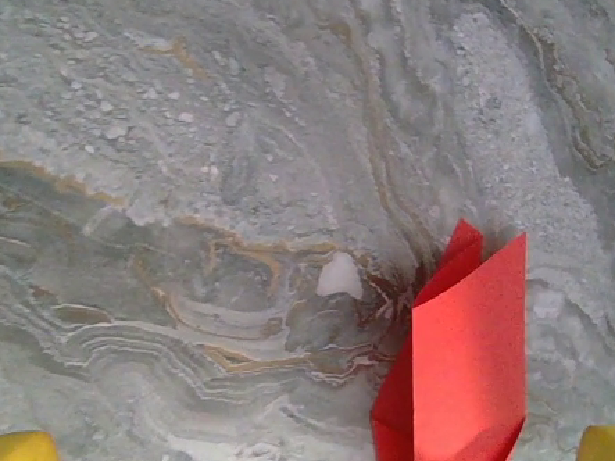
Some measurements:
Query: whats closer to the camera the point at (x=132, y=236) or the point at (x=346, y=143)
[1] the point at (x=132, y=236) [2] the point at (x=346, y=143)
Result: [1] the point at (x=132, y=236)
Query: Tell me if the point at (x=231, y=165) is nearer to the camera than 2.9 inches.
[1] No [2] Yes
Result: [1] No
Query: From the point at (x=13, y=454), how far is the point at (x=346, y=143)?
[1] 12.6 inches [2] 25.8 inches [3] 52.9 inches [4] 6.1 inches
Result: [4] 6.1 inches
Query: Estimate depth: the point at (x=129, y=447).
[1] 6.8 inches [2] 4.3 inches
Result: [1] 6.8 inches
